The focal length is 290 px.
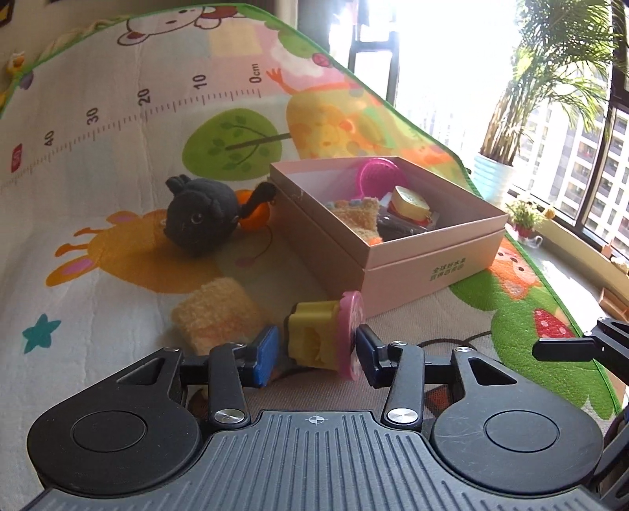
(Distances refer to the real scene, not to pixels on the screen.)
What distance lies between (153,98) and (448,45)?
2.520 meters

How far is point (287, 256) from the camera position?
29.1cm

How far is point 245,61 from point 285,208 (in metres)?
0.358

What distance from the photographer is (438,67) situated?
1994mm

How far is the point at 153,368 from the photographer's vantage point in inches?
3.18

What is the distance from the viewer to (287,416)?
6.2cm

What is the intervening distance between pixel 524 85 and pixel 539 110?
0.826ft

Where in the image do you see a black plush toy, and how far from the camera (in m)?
(201, 214), 0.251 m

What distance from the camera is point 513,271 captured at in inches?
11.76

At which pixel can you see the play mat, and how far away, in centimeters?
[118,118], 36.6 centimeters

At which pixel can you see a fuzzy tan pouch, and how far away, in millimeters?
(214, 311), 196 millimeters

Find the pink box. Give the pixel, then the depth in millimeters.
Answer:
(413, 252), 208 millimeters

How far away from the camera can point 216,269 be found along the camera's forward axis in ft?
0.873

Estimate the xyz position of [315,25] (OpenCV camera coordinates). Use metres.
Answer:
(0.002, -0.887, 0.857)

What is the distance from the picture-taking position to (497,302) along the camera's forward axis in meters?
0.252

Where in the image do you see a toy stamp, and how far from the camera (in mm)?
[324, 338], 147 mm

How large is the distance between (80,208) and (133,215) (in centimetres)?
12.5

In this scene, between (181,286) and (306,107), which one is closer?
(181,286)

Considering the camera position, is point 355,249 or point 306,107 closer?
point 355,249

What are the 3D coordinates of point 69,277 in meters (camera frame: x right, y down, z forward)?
(-0.248, 0.018, 0.220)

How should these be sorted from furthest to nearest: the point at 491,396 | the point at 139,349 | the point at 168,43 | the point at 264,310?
1. the point at 168,43
2. the point at 264,310
3. the point at 139,349
4. the point at 491,396

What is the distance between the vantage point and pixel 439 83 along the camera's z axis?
208.1 centimetres
